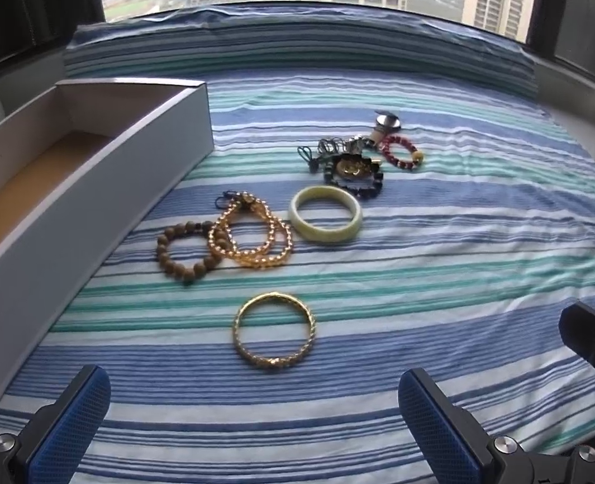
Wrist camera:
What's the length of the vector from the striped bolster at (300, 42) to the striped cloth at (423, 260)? The estimated distance from the striped cloth at (423, 260) to the striped bolster at (300, 42) is 55.3 cm.
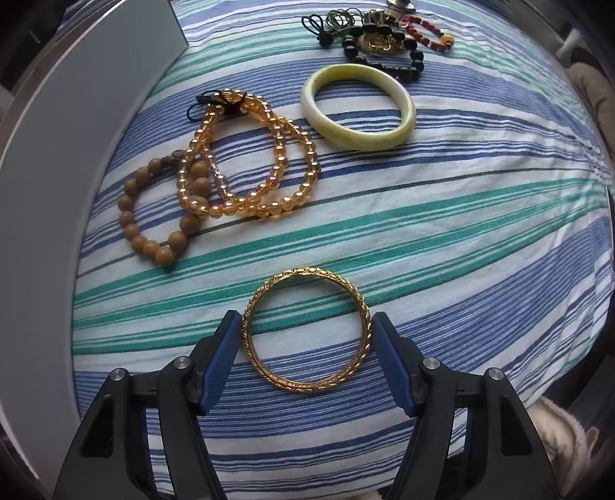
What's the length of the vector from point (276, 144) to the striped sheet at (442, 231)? The estimated distance from the striped sheet at (442, 231) to point (276, 144) is 11.0 cm.
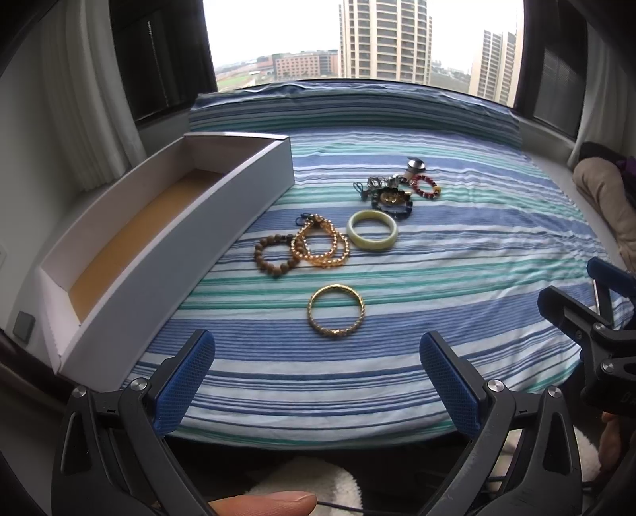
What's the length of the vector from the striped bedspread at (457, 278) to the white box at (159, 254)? The estimated distance from the white box at (159, 254) to the striped bedspread at (457, 278) is 37.6 cm.
